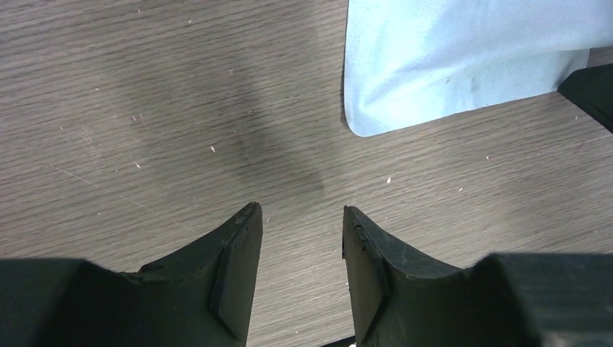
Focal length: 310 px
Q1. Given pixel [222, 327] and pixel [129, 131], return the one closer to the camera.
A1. Pixel [222, 327] is in front.

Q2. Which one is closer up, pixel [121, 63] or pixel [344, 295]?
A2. pixel [121, 63]

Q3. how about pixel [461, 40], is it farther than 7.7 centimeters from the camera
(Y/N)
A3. Y

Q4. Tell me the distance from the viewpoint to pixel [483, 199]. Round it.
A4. Looks like 20 centimeters.

